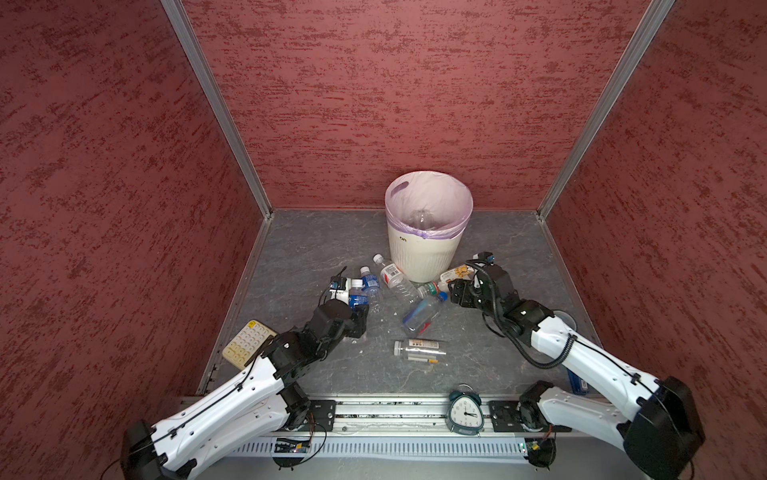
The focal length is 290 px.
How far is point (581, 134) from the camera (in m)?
0.973
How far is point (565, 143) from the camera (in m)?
1.019
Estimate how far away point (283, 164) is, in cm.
109.7
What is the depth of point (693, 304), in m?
0.648
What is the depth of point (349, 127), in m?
0.969
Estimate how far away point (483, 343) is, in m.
0.890
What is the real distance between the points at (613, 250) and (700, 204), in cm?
27.2
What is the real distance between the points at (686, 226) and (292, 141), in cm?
113.0
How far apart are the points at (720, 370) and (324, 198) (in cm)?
124.1
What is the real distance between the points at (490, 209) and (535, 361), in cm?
82.2
